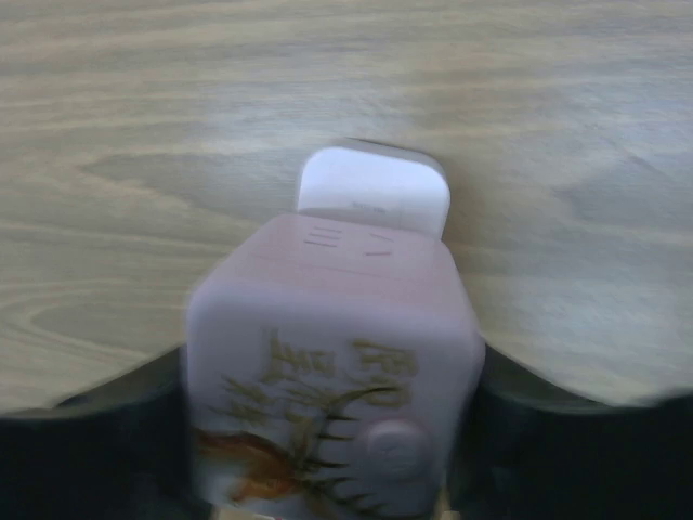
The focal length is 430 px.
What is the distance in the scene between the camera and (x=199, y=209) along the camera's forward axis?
0.576ft

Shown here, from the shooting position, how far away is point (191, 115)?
6.46 inches

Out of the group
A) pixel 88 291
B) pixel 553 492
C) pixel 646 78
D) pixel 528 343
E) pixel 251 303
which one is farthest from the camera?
pixel 88 291

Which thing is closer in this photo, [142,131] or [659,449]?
[659,449]

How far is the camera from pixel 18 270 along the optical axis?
0.204 metres

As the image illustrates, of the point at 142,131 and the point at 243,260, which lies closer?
the point at 243,260

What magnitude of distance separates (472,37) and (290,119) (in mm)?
68

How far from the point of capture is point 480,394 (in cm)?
7.4

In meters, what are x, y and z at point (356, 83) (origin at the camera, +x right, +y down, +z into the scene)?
(0.003, -0.063, 0.149)

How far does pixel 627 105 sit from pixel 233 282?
13.5 centimetres

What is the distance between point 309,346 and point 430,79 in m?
0.108

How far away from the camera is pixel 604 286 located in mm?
152

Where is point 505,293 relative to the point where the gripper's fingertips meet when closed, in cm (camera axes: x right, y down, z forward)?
(6.4, -0.8, 1.1)

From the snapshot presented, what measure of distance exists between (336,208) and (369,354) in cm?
6.1

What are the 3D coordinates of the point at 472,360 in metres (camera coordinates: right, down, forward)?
(0.023, 0.018, 0.078)

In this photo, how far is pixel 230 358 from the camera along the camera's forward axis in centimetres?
7.9

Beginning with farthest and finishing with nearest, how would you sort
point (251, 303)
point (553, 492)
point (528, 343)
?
point (528, 343), point (251, 303), point (553, 492)

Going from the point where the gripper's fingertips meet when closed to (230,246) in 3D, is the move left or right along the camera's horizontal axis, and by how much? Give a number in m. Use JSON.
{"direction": "left", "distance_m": 0.044}

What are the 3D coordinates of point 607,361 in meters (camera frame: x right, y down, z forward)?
(0.098, 0.037, 0.160)

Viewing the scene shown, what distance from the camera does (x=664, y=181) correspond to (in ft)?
0.456

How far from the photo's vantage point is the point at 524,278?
0.517 feet

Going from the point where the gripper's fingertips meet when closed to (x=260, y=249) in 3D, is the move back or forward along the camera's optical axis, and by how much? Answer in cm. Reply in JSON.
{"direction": "back", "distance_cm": 5.8}

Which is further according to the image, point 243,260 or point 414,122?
point 414,122

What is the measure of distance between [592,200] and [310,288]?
11.6cm

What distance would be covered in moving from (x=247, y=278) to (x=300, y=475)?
0.133ft

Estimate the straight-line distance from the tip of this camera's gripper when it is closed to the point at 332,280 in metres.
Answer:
0.068

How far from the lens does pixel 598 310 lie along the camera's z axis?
0.155 meters
